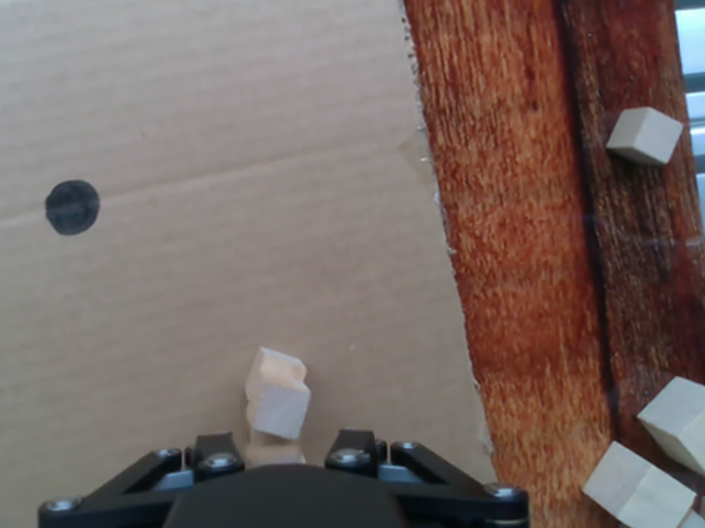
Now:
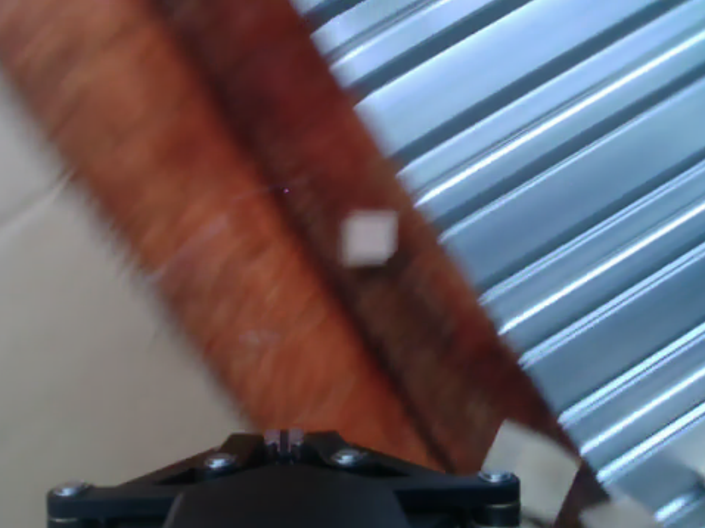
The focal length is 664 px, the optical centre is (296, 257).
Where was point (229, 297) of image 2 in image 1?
[485, 139]
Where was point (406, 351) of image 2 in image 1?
[621, 269]
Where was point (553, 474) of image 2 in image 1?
out of view
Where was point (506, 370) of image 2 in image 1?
[701, 328]
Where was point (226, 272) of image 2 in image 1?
[493, 113]
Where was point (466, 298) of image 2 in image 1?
[694, 242]
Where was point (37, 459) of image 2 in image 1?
[245, 214]
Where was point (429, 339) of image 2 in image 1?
[646, 267]
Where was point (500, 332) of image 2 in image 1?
out of view
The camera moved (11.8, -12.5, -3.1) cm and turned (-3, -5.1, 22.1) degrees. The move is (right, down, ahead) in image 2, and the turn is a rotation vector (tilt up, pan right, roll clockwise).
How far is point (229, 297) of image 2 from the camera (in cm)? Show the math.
Same point in image 1: (485, 139)
Lens distortion: small
With the camera's turn undone = (485, 139) rotated by (3, 5.1, -22.1) degrees = (484, 23)
Parallax in y = 23 - 297 = -274 px
Pixels from centre = 23 - 257 = -234 px
Depth = (focal length · move down - pixels from centre · move ahead) / parallax = (664 · (-12.5) - (-234) · (-3.1)) / (-274) = (-8300 - 725.4) / (-274) = -9025.4 / (-274) = 32.9 cm
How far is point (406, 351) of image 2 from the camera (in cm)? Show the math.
Same point in image 1: (621, 269)
Lens distortion: small
With the camera's turn undone = (621, 269) rotated by (3, 5.1, -22.1) degrees = (671, 93)
Parallax in x = 671 - 406 = 265 px
Pixels from centre = 671 - 296 = 375 px
Depth = (focal length · move right - pixels from centre · move ahead) / parallax = (664 · 11.8 - 375 · (-3.1)) / 265 = (7835.2 - (-1162.5)) / 265 = 8997.7 / 265 = 34.0 cm
